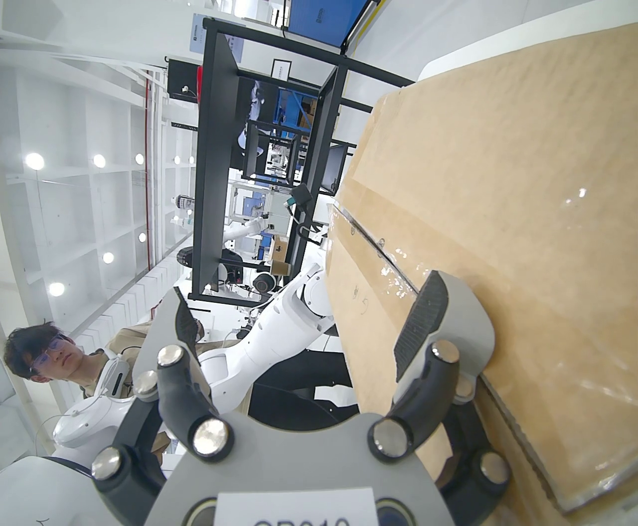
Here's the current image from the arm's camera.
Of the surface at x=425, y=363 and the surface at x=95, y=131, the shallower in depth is the surface at x=425, y=363.
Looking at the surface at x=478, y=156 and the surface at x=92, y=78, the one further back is the surface at x=92, y=78.
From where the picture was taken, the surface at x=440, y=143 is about 140 millimetres away.
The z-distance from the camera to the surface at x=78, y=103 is 2716 millimetres.
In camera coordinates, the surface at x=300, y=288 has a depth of 431 millimetres.
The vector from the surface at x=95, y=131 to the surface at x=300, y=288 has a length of 4388 millimetres.
